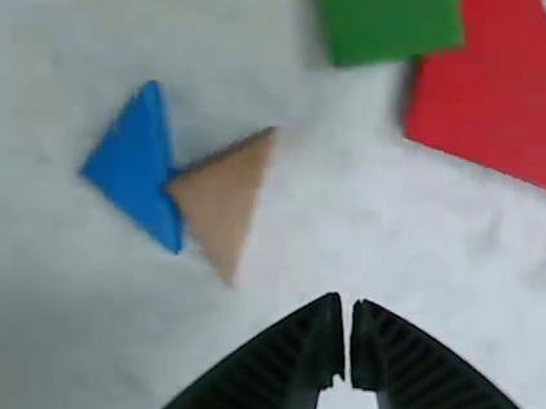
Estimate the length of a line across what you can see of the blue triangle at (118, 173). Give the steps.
Real size ≈ 2.6 cm
Edge pixels: (86, 179), (174, 165)
Size in the image = √((174 - 86)² + (179 - 165)²) = 89 px
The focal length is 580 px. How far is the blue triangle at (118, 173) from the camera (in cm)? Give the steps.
Depth = focal length × real size / size in the image = 580 × 2.6 / 89 = 16.9 cm
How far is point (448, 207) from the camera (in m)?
0.184
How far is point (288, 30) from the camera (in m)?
0.176
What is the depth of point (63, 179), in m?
0.183
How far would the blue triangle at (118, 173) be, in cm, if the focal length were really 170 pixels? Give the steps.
Depth = focal length × real size / size in the image = 170 × 2.6 / 89 = 5.0 cm
